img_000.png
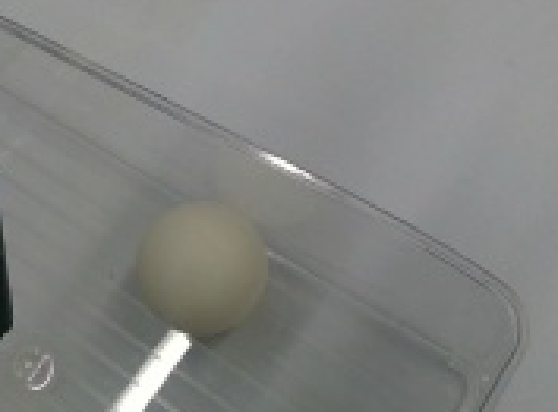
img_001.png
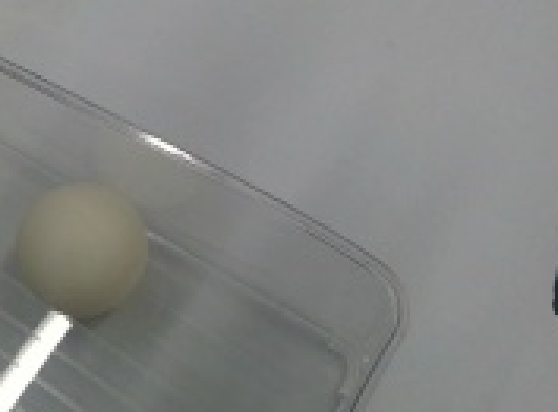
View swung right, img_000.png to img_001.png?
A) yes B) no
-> A) yes
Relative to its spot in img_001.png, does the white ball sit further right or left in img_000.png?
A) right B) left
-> A) right
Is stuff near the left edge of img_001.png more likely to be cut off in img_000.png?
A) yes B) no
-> B) no
